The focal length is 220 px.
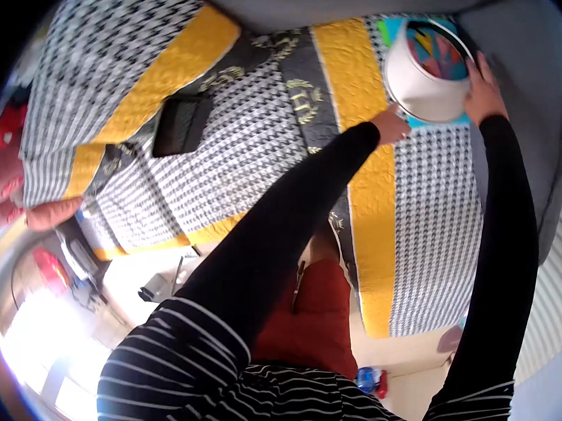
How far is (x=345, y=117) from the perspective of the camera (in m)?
0.494

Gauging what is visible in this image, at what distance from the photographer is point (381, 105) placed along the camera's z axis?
0.466 m

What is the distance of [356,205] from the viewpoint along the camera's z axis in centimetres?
60.4

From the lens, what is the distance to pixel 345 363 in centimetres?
41.4

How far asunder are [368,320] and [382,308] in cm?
13.2

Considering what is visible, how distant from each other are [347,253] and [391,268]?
176 mm

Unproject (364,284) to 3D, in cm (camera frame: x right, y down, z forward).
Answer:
(31.1, 28.1, 73.6)

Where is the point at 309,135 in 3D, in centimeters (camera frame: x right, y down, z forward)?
(7.4, -20.3, 55.9)

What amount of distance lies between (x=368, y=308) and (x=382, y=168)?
1.997 feet

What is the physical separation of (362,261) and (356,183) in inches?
11.20

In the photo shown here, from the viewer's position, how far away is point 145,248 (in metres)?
0.883

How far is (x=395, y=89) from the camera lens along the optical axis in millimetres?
393

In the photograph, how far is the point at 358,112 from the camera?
1.582 feet

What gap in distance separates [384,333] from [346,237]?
0.635m

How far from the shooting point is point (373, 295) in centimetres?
74.9

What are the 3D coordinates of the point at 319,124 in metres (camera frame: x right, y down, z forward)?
(0.096, -0.225, 0.526)

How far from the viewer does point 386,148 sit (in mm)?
505
